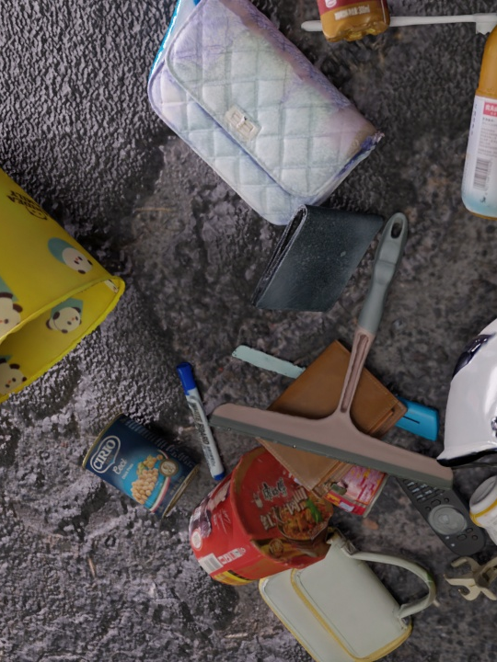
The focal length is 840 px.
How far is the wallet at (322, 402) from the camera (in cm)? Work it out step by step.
Edges: (280, 463), (372, 374)
True size: about 13.1 cm
Size in the image = sqrt((372 - 280)^2 + (463 - 374)^2) = 128 px
Distance from the camera = focal length * true size / size in the image = 840 * 13.1 / 128 = 86.0 cm
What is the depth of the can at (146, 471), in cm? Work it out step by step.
Edges: (98, 436), (183, 492)
True size: about 11.7 cm
Size in the image = sqrt((183 - 98)^2 + (492 - 436)^2) = 102 px
Distance from the camera = focal length * true size / size in the image = 840 * 11.7 / 102 = 96.4 cm
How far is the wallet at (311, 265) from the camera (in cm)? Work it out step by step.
Edges: (255, 306), (383, 219)
True size: about 14.8 cm
Size in the image = sqrt((383 - 255)^2 + (306 - 219)^2) = 155 px
Distance from the camera = focal length * true size / size in the image = 840 * 14.8 / 155 = 80.2 cm
